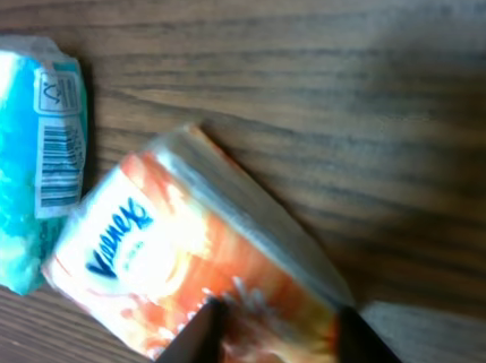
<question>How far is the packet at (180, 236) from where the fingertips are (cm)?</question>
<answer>The gap is 3.6 centimeters.</answer>
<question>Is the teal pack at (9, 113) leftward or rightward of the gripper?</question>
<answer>Left, as far as I can tell.</answer>
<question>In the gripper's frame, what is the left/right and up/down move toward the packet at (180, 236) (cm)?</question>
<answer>Move 2.8 centimeters left and 2.0 centimeters up.</answer>
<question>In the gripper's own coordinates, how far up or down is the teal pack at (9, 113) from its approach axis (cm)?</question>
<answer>About 4.9 centimeters up.</answer>
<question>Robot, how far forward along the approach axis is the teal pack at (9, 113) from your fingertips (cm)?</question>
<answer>Still 2.4 centimeters.</answer>
